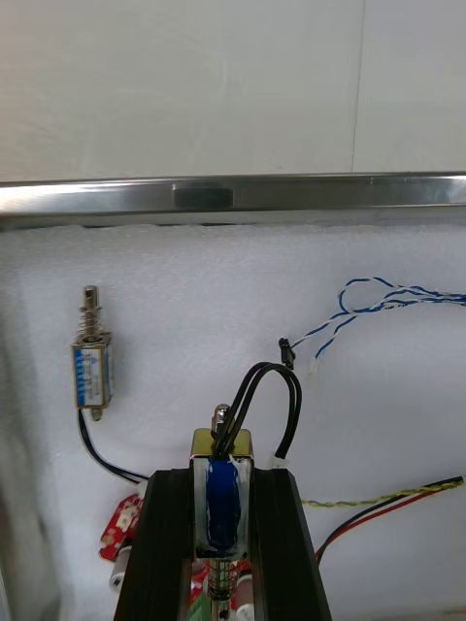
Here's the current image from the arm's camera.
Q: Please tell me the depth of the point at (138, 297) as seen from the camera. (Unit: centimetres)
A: About 17.0 centimeters.
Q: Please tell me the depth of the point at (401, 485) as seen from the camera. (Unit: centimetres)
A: About 20.4 centimeters.
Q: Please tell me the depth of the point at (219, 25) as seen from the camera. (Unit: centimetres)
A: About 14.8 centimeters.
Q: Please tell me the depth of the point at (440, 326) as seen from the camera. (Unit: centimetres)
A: About 18.2 centimeters.
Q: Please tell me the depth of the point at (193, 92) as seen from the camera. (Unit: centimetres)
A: About 15.3 centimeters.
